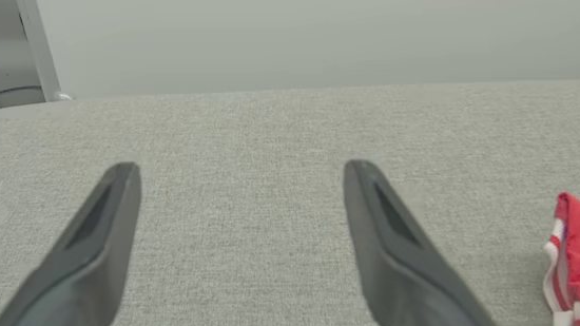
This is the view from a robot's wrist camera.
(1) What's the depth to the spot at (x=204, y=230)? A rough figure will do.
Solution: 0.30 m
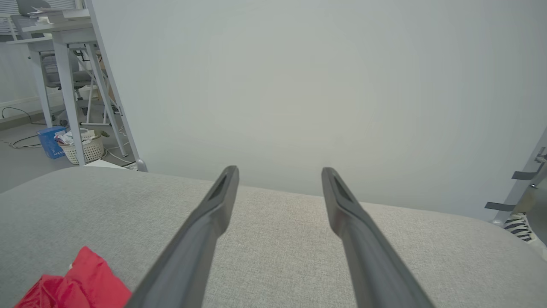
(2) What's the depth to the spot at (x=337, y=56)? A rough figure will do.
Solution: 0.47 m
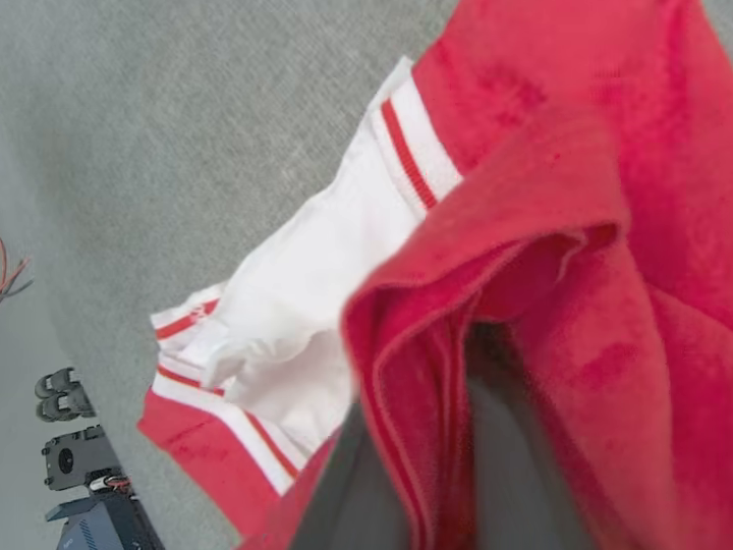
(3) What's the depth to the spot at (x=246, y=122)? A rough figure will do.
Solution: 0.16 m
